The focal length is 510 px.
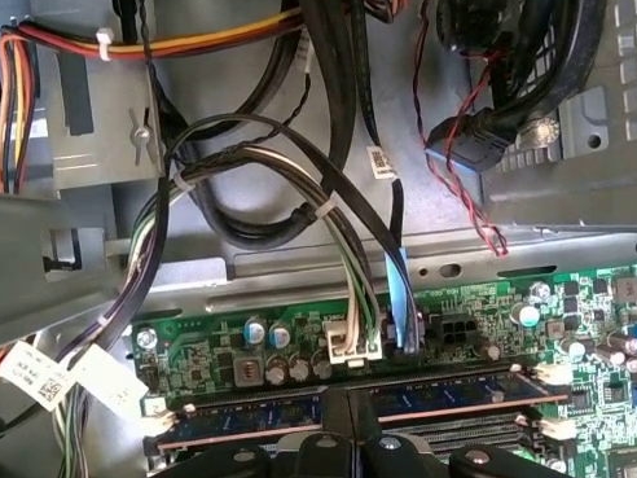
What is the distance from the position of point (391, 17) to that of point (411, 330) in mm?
108

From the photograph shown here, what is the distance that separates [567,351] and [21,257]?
19.3 cm

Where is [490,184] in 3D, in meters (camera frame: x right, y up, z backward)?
(0.068, 0.022, -0.205)

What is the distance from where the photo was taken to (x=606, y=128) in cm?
12.6

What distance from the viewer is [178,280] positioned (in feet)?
0.674

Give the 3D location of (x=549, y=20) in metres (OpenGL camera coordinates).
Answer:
(0.059, 0.056, -0.131)

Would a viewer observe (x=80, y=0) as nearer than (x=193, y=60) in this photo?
Yes

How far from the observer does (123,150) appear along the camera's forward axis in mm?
155

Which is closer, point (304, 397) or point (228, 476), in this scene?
point (228, 476)

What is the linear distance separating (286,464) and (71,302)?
8.5 cm

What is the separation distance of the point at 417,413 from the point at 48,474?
0.157m

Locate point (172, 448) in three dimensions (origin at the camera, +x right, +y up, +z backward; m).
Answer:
(-0.052, -0.075, -0.179)

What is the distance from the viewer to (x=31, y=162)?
19.9 centimetres

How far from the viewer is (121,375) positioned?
0.174 meters

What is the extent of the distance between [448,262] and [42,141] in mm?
172

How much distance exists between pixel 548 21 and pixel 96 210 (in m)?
0.158

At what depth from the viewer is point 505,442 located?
0.660 ft

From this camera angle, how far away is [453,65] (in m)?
0.215

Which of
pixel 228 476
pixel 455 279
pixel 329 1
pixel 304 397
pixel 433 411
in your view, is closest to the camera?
pixel 228 476

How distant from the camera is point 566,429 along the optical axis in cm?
19.0

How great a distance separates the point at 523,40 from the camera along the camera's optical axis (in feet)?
0.471

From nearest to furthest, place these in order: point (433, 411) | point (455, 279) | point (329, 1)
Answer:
point (329, 1) < point (433, 411) < point (455, 279)

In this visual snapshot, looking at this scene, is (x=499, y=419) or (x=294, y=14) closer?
(x=294, y=14)
